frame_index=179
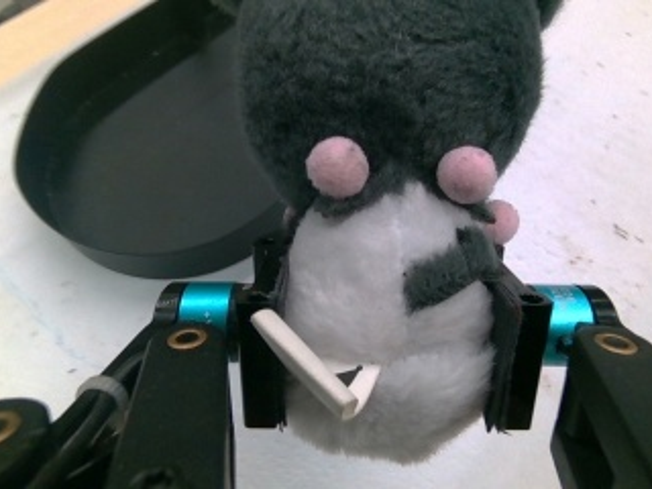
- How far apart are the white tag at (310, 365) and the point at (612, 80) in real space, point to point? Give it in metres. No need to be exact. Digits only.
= 0.31
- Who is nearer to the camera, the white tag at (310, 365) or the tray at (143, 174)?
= white tag
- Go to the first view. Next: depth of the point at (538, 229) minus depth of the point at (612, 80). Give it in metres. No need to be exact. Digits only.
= -0.05
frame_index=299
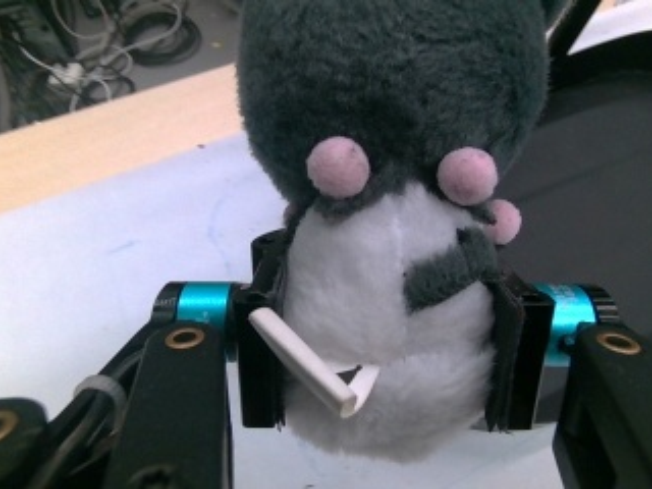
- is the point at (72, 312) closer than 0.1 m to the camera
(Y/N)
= N
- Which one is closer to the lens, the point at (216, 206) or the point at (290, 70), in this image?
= point at (290, 70)
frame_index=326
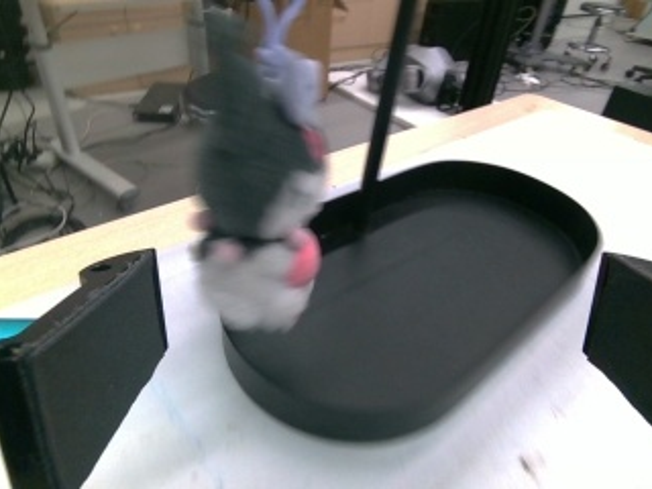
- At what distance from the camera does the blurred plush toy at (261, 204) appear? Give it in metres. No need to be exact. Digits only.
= 0.17
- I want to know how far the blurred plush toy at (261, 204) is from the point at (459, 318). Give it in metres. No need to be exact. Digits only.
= 0.16
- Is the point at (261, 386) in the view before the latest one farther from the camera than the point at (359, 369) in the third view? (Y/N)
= N
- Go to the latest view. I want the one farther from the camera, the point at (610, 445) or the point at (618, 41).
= point at (618, 41)
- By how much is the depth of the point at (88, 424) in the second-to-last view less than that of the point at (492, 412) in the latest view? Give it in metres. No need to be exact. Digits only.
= 0.16
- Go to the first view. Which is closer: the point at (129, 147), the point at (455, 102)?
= point at (455, 102)
